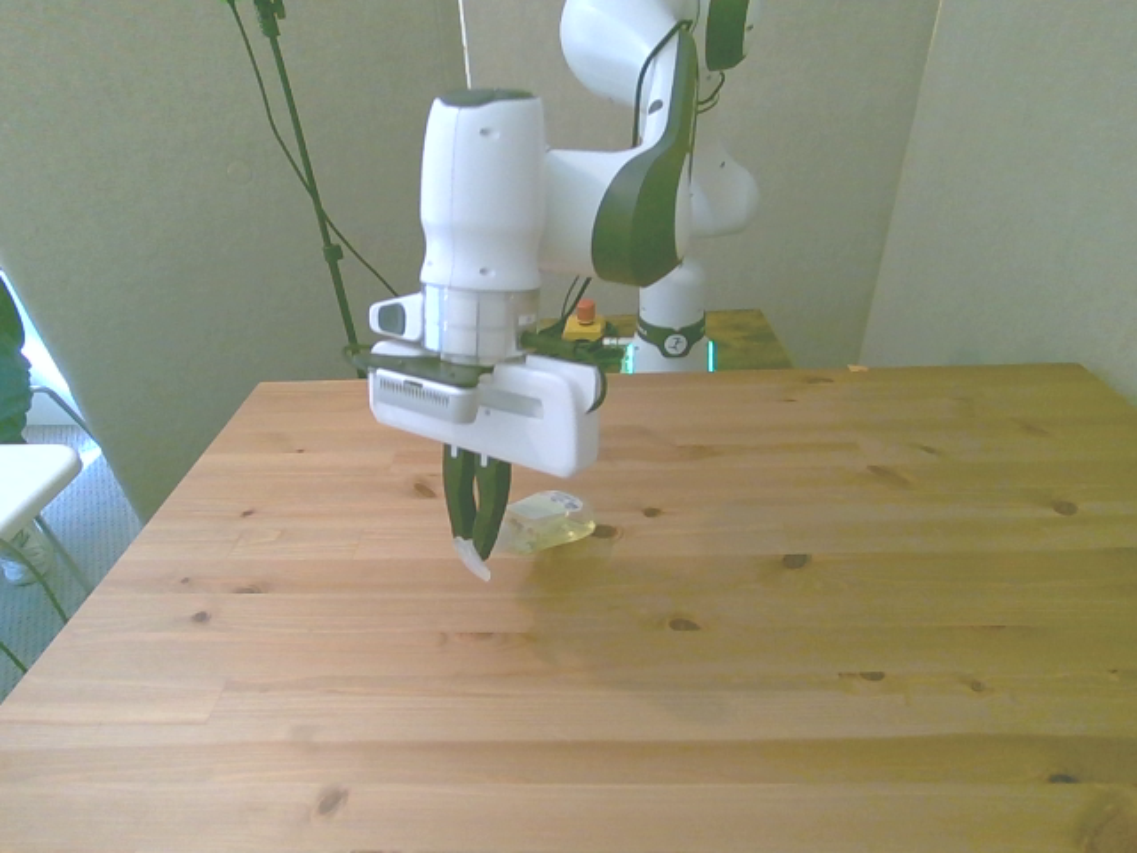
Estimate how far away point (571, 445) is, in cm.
47.7
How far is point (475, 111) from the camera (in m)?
0.436
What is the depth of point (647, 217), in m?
0.491
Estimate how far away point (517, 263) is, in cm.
47.4
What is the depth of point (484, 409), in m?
0.510
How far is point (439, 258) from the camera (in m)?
0.470
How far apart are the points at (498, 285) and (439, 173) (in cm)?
8.0
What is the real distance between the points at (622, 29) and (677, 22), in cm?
4.7
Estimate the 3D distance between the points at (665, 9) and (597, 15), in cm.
5.8
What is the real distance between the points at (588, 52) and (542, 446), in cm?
37.4
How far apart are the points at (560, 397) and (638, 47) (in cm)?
32.5
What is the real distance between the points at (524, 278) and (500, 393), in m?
0.084
